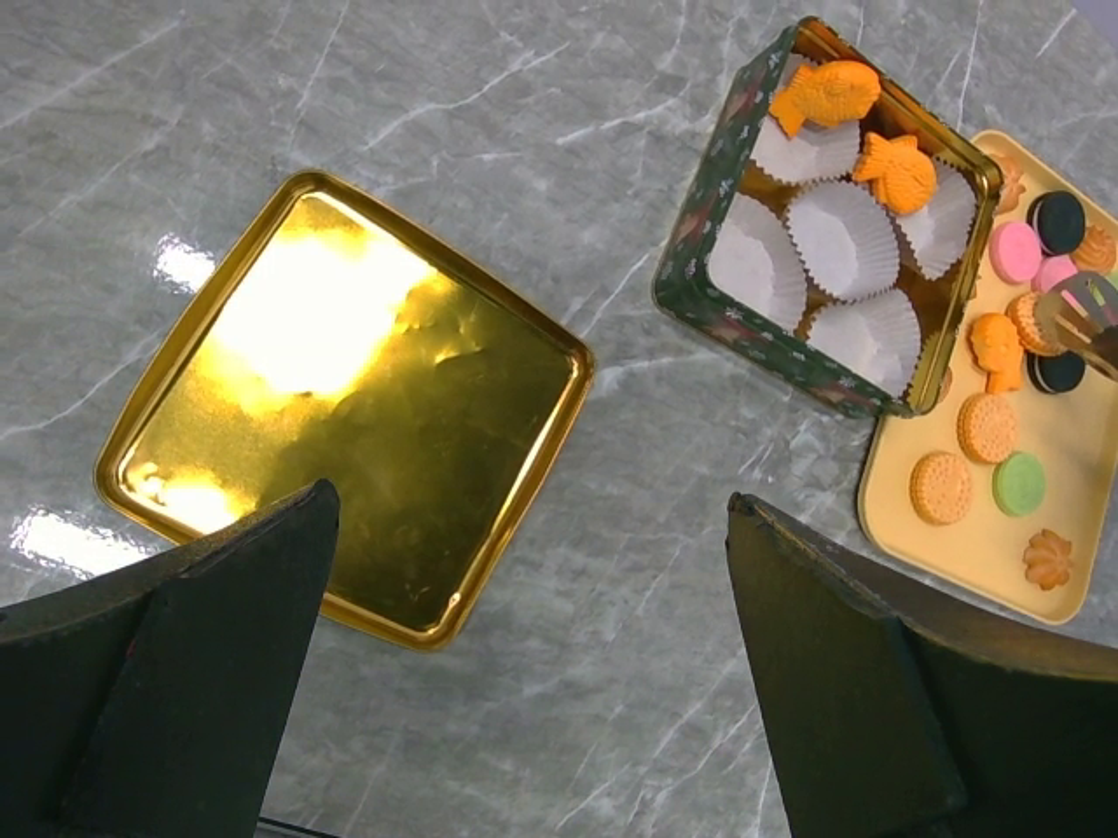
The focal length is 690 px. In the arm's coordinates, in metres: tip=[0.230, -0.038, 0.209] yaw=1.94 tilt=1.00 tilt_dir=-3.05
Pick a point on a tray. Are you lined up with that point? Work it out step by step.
Tray: at (346, 350)
Spot straight below the gripper: (390, 481)
Offset right in the image: about -0.022 m
Offset up in the image: about 0.062 m
Image right, in the arm's axes = (cos(yaw), sin(yaw)) = (cos(1.94), sin(1.94)) = (-0.361, 0.933)
Image up, in the arm's axes = (-sin(yaw), cos(yaw)) = (-0.933, -0.361)
Move = offset right * image right + offset up * image up = -0.022 * (-0.361, 0.933) + 0.062 * (-0.933, -0.361) = (-0.050, -0.043) m
New position = tip + move = (0.230, -0.038) + (-0.050, -0.043) = (0.180, -0.081) m
Distance to move = sqrt((-0.050)^2 + (-0.043)^2) = 0.066 m
Lined up (within 0.02 m)? 0.066 >= 0.02, so no
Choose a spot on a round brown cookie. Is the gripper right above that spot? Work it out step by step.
Round brown cookie: at (940, 489)
Spot straight below the gripper: (390, 481)
Offset right in the image: about 0.349 m
Offset up in the image: about -0.006 m
Image right, in the arm's axes = (cos(yaw), sin(yaw)) = (cos(1.94), sin(1.94)) = (-0.361, 0.933)
Image up, in the arm's axes = (-sin(yaw), cos(yaw)) = (-0.933, -0.361)
Move = offset right * image right + offset up * image up = 0.349 * (-0.361, 0.933) + (-0.006) * (-0.933, -0.361) = (-0.120, 0.328) m
New position = tip + move = (0.230, -0.038) + (-0.120, 0.328) = (0.110, 0.290) m
Distance to move = sqrt((-0.120)^2 + 0.328^2) = 0.349 m
Lined up (within 0.02 m)? 0.349 >= 0.02, so no
